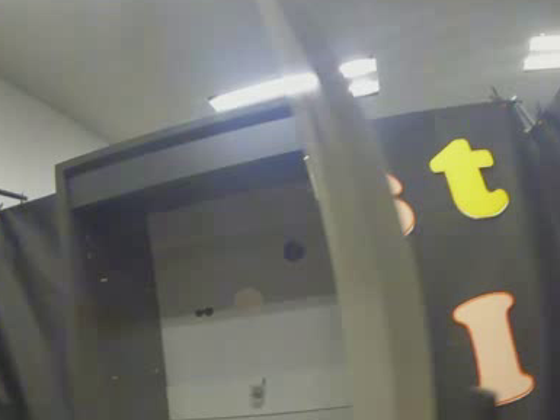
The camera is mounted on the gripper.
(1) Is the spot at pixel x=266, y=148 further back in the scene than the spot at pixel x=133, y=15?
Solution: no
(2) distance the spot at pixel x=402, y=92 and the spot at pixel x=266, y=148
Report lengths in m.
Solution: 2.707m
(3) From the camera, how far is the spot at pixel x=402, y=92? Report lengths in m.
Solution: 3.049m
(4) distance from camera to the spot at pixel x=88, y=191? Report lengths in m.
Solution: 0.631m
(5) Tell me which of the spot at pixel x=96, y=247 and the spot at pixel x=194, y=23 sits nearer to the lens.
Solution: the spot at pixel x=96, y=247
